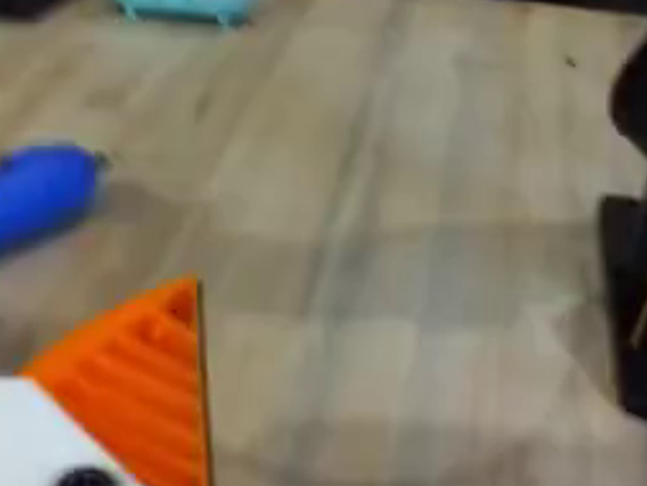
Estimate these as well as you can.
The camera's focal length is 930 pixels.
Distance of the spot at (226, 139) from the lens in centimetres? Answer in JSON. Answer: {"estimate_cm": 64.8}
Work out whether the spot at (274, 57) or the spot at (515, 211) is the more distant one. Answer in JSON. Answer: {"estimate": "spot at (274, 57)"}
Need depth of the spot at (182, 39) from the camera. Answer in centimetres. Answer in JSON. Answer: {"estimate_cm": 79.6}
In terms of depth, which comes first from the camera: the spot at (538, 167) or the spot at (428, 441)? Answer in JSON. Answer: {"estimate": "spot at (428, 441)"}
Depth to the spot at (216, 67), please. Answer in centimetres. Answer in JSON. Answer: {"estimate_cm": 74.9}
